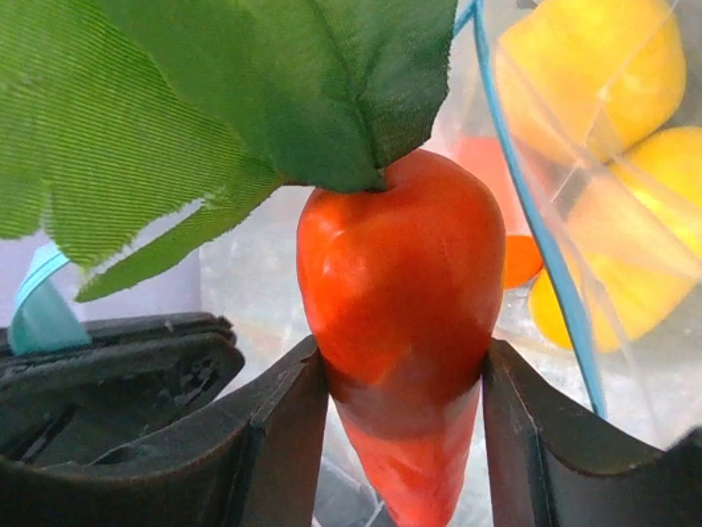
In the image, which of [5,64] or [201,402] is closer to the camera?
[5,64]

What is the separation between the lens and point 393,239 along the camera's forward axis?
10.3cm

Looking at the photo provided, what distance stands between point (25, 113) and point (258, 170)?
0.102 feet

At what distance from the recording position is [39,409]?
0.406ft

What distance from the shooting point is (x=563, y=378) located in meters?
0.306

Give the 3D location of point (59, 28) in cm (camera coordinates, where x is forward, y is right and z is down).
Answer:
(7.5, -3.4, -2.8)

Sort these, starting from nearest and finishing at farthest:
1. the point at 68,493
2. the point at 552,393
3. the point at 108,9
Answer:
the point at 68,493 → the point at 108,9 → the point at 552,393

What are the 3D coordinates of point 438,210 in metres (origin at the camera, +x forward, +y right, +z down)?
(0.104, 0.016, -0.010)

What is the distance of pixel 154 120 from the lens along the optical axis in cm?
8.4

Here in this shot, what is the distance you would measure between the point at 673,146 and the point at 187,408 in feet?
0.632

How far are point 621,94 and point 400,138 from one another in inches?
6.03

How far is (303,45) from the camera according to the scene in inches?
3.28

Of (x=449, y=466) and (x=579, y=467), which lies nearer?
(x=579, y=467)

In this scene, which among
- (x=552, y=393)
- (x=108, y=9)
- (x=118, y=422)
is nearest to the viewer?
(x=108, y=9)

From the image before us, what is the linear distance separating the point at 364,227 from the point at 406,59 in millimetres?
30

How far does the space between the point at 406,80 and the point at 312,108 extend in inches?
0.62

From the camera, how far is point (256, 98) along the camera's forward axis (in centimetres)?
8.6

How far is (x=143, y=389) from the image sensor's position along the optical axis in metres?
0.139

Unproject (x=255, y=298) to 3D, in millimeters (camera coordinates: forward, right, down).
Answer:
(530, -83, 31)

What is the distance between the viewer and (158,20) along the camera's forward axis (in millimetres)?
76

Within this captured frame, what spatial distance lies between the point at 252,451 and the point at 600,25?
0.202m

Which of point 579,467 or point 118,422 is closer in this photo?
point 579,467

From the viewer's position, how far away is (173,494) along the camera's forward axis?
0.059 meters
